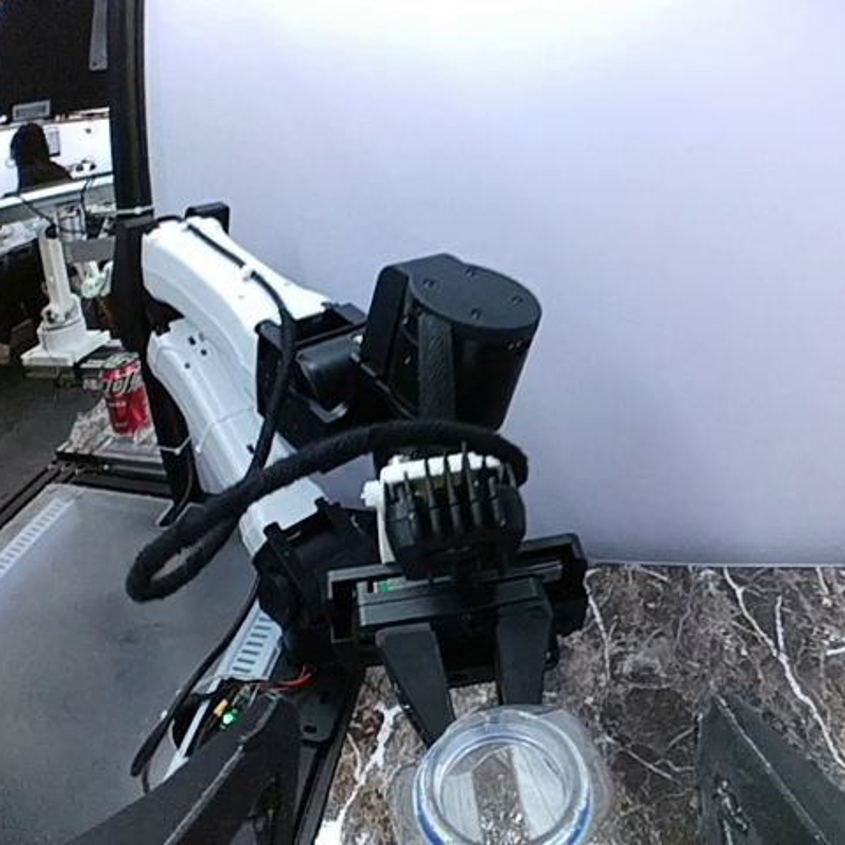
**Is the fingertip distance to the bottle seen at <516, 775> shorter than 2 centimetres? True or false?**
true

